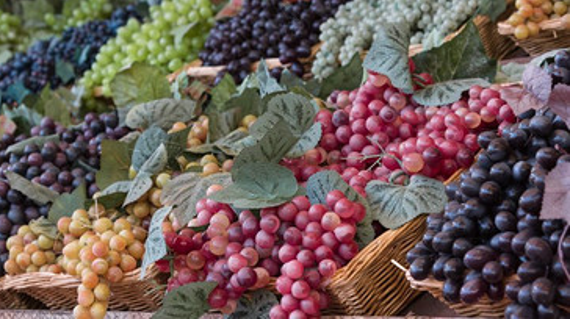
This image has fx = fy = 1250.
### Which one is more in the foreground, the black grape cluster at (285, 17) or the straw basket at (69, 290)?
The straw basket

